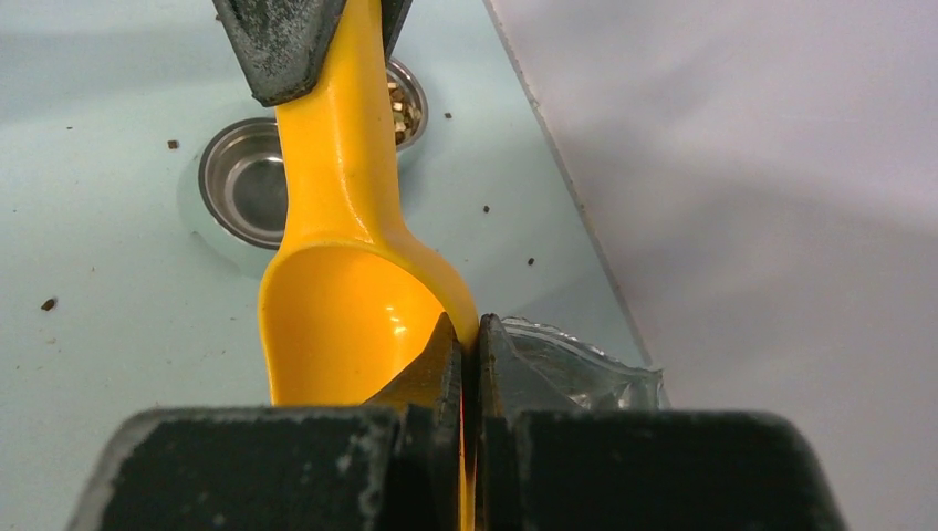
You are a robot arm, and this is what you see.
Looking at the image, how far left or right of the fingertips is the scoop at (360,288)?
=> Left: 3.1 centimeters
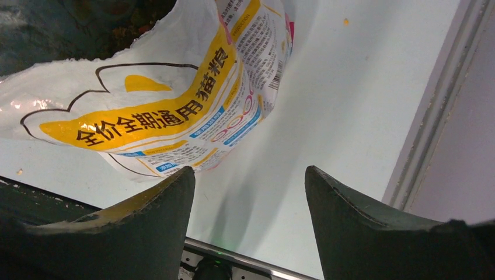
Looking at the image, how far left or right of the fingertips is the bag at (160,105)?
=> Left: 5.2 centimeters
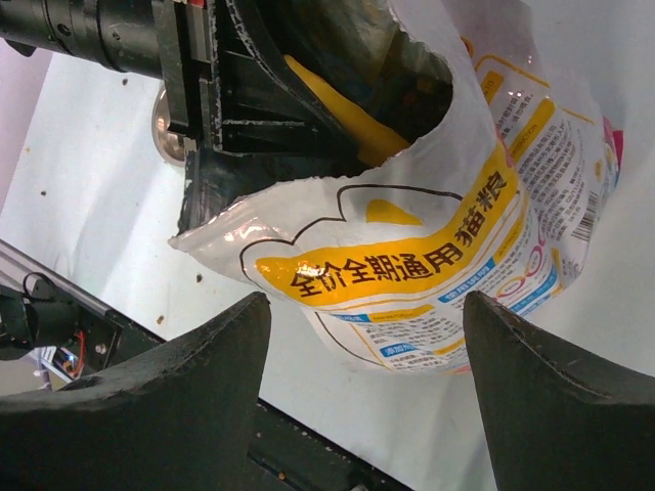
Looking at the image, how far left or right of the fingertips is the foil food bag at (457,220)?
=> Right: 3.7 centimeters
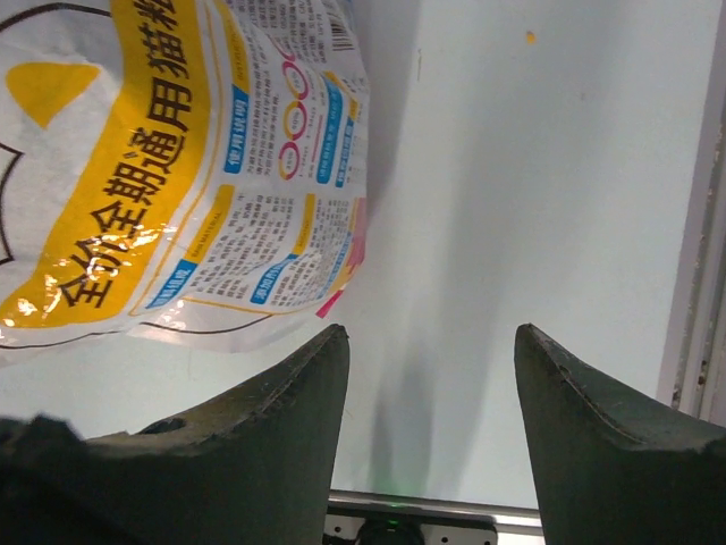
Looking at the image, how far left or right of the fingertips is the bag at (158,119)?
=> Left: 9.0 centimeters
